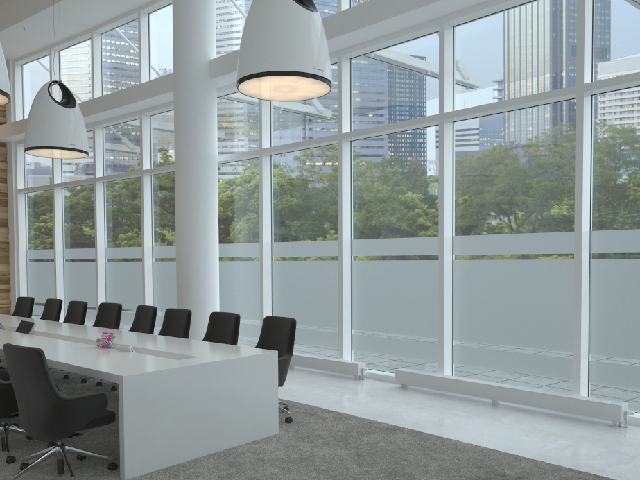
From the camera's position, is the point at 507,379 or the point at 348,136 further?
the point at 348,136

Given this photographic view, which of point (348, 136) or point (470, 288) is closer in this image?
point (470, 288)

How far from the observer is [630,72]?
19.2 feet

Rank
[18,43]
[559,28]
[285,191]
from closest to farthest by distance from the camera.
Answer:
[559,28]
[285,191]
[18,43]

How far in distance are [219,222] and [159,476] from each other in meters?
6.37

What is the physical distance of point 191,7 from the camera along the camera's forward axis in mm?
9461

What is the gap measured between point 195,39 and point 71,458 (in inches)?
265

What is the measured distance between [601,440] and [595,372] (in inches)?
41.2

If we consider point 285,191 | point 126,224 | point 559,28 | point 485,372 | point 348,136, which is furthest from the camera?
point 126,224

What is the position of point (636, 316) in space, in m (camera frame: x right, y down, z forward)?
(2.96, 0.72, 5.71)

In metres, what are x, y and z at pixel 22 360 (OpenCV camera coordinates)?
(-1.95, 0.79, 3.99)

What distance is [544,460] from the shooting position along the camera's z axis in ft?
14.9

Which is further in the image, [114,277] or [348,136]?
[114,277]

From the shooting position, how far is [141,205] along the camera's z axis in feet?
38.5

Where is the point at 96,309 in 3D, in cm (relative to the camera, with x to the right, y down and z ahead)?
(-452, 141, 1237)

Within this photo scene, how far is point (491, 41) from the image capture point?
692cm

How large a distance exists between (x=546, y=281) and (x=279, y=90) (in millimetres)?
3323

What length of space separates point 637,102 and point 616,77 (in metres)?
0.30

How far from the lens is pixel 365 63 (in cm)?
821

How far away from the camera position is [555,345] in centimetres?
627

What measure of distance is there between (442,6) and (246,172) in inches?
162

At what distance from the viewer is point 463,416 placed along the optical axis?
5.88m

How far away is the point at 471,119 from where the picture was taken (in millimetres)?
7071
